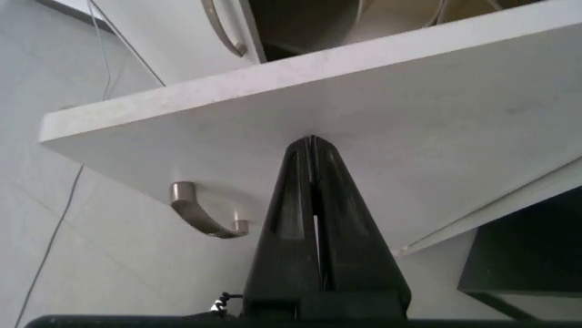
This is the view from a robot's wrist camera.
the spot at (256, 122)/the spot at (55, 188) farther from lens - the spot at (55, 188)
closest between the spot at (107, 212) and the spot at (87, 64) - the spot at (107, 212)
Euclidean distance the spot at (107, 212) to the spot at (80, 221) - 0.118 metres
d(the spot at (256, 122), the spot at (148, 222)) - 1.005 metres
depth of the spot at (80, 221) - 1.085 metres
